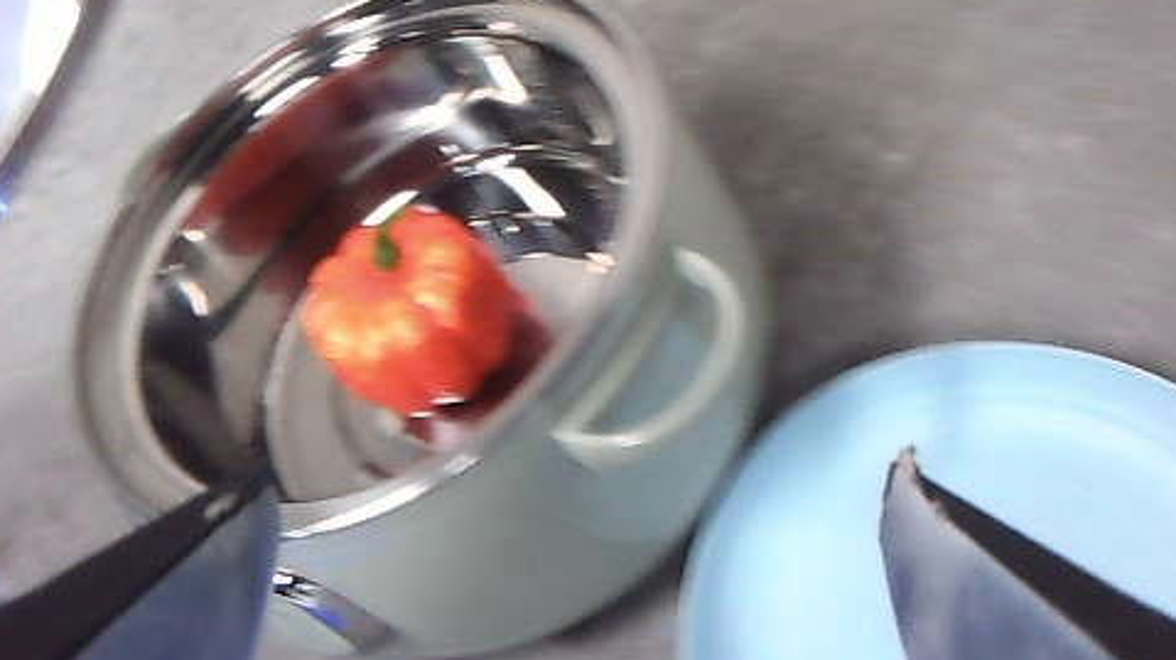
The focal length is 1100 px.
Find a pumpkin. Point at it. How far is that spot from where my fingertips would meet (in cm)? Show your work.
Where the fingertips would meet: at (580, 492), depth ≈ 13.4 cm
Pumpkin: at (411, 310), depth ≈ 40.0 cm
Ahead = object depth - fingertip depth = 40.0 - 13.4 = 26.6 cm
Right of the fingertips ≈ -6.2 cm
Down from the fingertips ≈ -1.4 cm
Straight-line distance = √(ahead² + right² + down²) = √(26.6² + (-6.2)² + (-1.4)²) = 27.3 cm
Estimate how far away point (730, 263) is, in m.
0.366
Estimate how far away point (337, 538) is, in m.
0.325
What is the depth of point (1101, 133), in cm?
44.1
